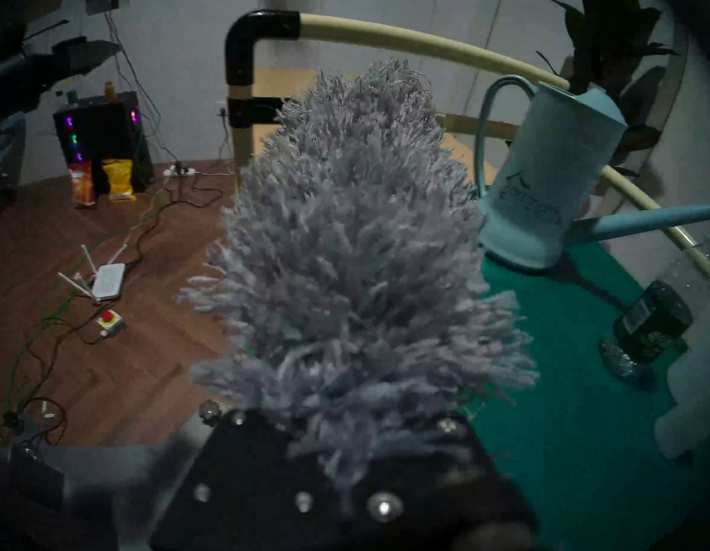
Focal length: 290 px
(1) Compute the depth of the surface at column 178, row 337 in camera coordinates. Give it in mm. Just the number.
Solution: 1045
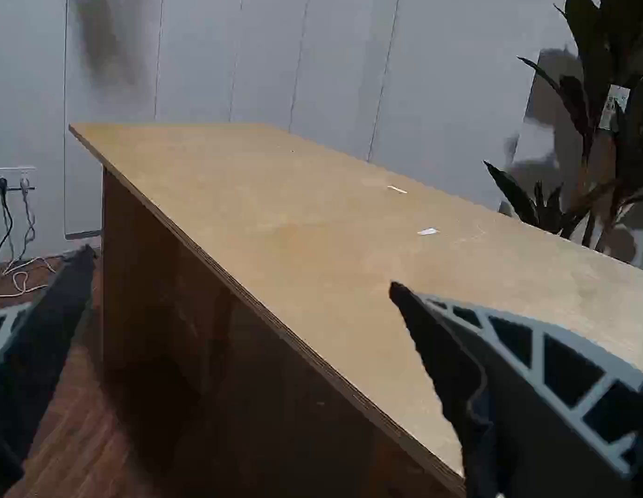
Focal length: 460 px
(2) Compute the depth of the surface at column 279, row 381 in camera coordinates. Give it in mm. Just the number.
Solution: 1459
